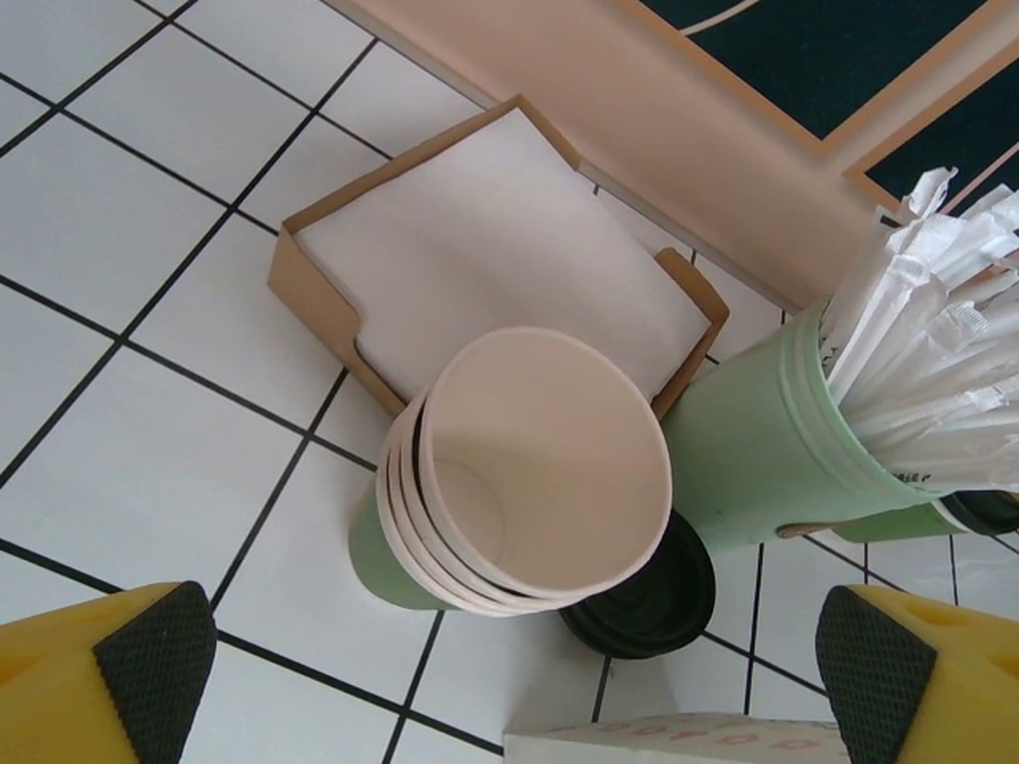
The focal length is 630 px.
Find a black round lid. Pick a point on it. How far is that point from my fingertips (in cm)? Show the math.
Where the fingertips would meet: at (515, 614), depth: about 9.4 cm
Black round lid: at (648, 616), depth: about 34.0 cm
Forward = object depth - fingertip depth = 34.0 - 9.4 = 24.6 cm
Right of the fingertips: about 7.6 cm
Down from the fingertips: about 9.1 cm
Distance = sqrt(forward^2 + right^2 + down^2) = sqrt(24.6^2 + 7.6^2 + 9.1^2) = 27.3 cm
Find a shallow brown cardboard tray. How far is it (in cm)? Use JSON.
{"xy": [298, 282], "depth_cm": 32.0}
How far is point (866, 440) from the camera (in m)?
0.273
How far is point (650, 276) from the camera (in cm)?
42.0
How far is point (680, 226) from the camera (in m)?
0.545
